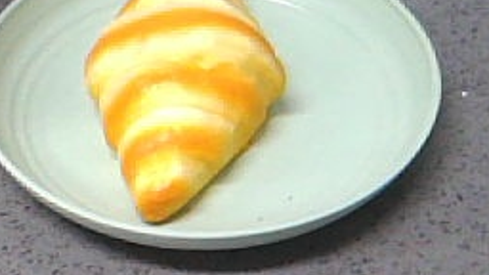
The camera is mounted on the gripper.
In this photo, with respect to the bread, does the plate located at (352,123) appear left or right?
right
Is a gripper opening of 3 centimetres too small to fit around the bread? True or false?
true
Starting at the bread in the picture, would you move down or up to reach the plate located at (352,123)?
down
